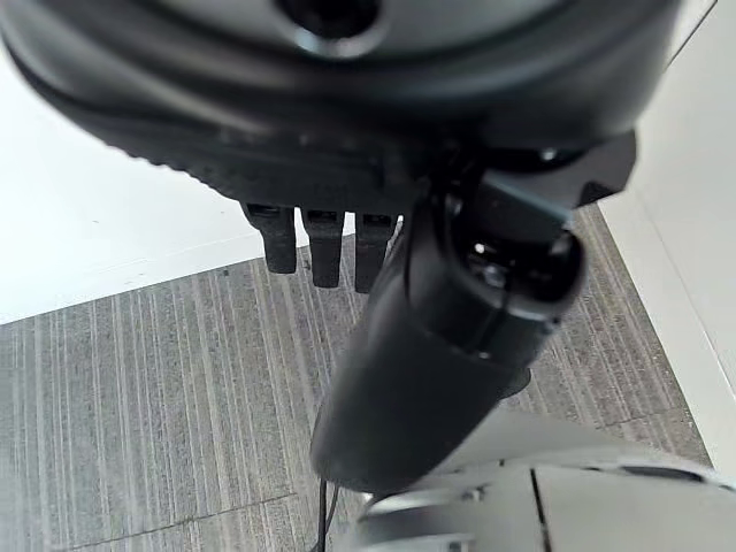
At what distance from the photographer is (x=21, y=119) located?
325 mm

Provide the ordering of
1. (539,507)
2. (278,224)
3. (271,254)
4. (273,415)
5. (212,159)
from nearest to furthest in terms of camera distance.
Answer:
1. (212,159)
2. (539,507)
3. (278,224)
4. (271,254)
5. (273,415)

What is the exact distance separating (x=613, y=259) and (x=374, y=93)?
714mm

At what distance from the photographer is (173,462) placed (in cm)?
60.1

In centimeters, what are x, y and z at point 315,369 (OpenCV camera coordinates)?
(-12.4, 14.4, 62.3)

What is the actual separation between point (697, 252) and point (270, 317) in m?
0.666

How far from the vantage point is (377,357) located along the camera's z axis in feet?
0.211

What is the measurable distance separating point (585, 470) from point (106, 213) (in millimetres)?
599

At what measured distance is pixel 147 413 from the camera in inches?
24.56

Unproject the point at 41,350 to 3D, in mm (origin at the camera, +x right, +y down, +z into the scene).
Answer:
(-660, 118, 666)

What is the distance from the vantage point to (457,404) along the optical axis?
0.208ft

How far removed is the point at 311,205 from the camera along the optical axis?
0.074 meters

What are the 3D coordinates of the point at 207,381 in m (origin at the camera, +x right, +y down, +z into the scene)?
(-0.321, 0.167, 0.631)

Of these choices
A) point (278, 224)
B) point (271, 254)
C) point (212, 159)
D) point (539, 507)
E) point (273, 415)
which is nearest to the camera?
point (212, 159)

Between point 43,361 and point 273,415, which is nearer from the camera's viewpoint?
point 273,415

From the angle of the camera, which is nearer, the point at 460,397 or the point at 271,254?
the point at 460,397

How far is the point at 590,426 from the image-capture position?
0.559 m

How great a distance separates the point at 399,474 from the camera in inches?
3.20

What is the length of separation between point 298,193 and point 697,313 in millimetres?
631

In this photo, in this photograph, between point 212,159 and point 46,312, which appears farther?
point 46,312

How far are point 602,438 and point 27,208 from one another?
0.631 metres

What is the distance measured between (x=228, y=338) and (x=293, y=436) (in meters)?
0.216

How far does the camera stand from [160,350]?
25.63 inches
